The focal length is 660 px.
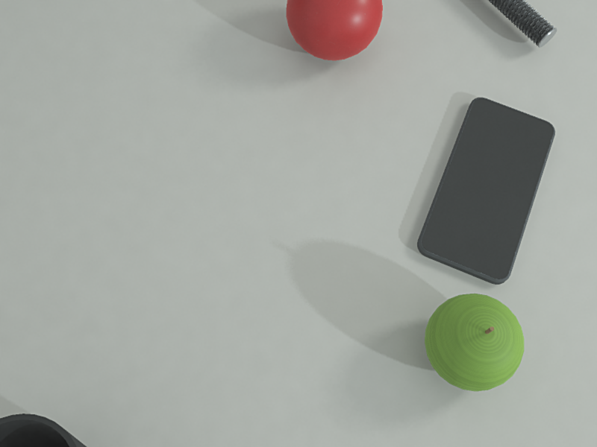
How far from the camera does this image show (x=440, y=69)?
538mm

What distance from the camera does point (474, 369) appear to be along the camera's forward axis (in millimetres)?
400

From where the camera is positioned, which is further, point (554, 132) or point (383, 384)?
point (554, 132)

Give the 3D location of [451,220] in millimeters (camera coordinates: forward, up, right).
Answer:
(481, 2, 111)

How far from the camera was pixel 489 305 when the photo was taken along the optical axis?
16.23 inches

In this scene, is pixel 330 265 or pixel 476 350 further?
pixel 330 265

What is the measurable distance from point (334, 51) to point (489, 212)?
167 millimetres

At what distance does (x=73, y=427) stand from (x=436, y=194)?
11.70 inches

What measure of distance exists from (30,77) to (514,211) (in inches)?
15.18

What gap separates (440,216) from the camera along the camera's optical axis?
18.95 inches

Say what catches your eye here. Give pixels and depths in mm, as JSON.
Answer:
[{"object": "phone", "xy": [487, 191], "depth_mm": 490}]

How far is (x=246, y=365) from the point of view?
1.460ft

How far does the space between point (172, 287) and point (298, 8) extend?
224 mm

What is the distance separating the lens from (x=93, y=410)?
431mm

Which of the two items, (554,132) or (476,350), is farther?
(554,132)

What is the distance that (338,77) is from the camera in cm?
53.2

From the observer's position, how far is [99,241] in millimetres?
473

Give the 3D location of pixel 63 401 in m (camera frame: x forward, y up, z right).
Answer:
(0.432, -0.116, -0.153)
